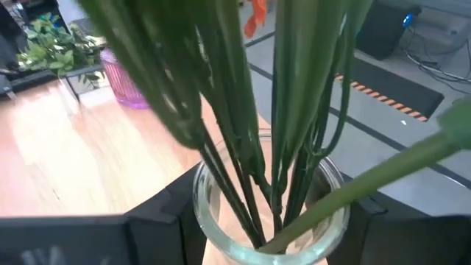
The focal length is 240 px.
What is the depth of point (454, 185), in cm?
141.8
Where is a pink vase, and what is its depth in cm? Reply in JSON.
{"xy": [129, 98], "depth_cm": 31.0}
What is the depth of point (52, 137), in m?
0.47
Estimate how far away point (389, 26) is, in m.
2.30
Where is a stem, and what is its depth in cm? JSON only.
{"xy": [434, 148], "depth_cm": 4.9}
